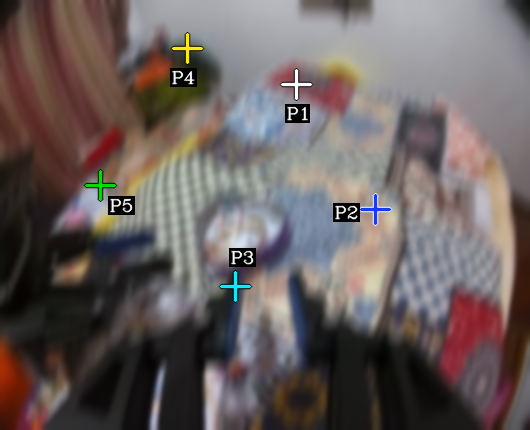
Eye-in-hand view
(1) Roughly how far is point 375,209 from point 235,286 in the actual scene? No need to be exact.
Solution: Straight line: 209 mm.
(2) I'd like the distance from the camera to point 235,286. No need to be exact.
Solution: Maybe 103 mm.
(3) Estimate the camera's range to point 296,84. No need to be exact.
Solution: 538 mm.
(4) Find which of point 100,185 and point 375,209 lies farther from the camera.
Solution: Point 100,185 is further away.
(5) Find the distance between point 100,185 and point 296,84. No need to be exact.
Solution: 790 mm or so.
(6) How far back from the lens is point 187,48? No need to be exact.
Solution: Somewhere near 1111 mm.
